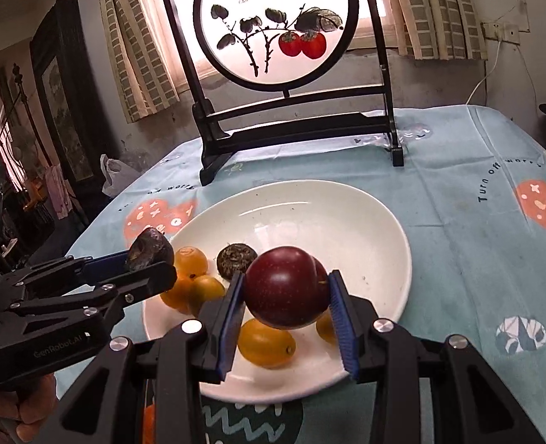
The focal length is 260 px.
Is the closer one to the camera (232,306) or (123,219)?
(232,306)

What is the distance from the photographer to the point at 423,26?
50.0cm

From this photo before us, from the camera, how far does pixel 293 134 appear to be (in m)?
0.444

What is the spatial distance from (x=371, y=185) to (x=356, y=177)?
2.8cm

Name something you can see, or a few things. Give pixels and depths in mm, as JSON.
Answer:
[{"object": "dark red plum", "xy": [284, 293], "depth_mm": 103}, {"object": "small yellow fruits", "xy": [265, 342], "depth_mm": 156}]

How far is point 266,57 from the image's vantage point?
1.214 ft

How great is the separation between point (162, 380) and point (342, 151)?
41.9cm

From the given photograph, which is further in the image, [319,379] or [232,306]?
[319,379]

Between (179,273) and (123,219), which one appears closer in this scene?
(179,273)

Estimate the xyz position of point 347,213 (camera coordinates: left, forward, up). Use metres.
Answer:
(-0.080, 0.270, 0.009)

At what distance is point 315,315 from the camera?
0.353ft

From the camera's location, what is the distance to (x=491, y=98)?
0.658 m

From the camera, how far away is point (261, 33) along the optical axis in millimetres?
342

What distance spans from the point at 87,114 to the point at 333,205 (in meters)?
1.619

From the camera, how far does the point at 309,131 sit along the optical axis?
1.420 feet

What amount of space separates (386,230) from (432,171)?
16.0 cm

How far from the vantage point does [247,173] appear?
43.8 centimetres

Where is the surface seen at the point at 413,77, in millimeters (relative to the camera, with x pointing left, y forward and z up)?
(-538, 771, 561)
